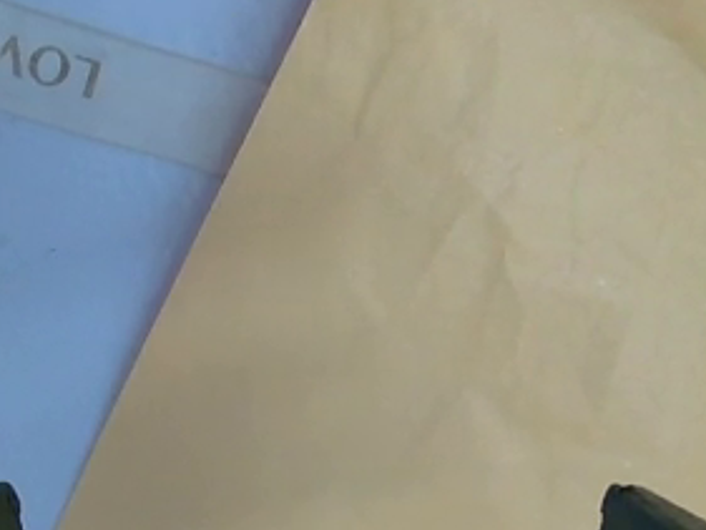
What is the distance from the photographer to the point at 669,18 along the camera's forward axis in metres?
0.25

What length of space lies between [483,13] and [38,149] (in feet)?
0.37

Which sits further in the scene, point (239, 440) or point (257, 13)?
point (239, 440)

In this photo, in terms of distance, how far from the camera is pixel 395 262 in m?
0.26

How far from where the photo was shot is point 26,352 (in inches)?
10.11

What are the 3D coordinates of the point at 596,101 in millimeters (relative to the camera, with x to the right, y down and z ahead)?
(60, -40, 254)

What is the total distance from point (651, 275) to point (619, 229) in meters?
0.01

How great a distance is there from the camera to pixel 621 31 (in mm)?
251

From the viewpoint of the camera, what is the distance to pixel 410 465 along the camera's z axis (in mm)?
270

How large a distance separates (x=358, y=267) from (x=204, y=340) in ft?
0.15

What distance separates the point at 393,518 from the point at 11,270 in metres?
0.12

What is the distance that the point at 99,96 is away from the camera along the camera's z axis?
0.24 meters

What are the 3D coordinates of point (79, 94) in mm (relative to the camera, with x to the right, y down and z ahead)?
(-67, -41, 245)

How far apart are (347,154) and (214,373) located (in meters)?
0.07

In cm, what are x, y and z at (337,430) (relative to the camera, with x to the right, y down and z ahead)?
(-0.4, 4.5, 26.7)

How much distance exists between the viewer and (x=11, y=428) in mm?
260

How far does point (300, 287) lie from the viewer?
0.26 meters

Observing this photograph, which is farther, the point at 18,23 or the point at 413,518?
the point at 413,518

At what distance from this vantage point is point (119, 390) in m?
0.26

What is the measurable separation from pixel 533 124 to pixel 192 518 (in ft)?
0.46
